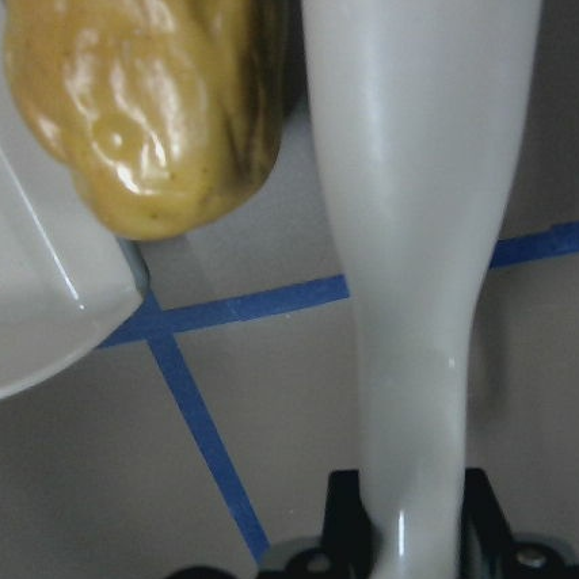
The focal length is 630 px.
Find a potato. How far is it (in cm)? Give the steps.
Pixel: (145, 57)
Opposite edges: (14, 97), (281, 97)
Size in the image = 281 - 14 = 267 px
Real size ≈ 5.7 cm
Depth = focal length · real size / size in the image = 630 · 5.7 / 267 = 13.4 cm
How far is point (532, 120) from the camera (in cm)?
18.4
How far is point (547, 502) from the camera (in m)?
0.270
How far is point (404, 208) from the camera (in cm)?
11.3
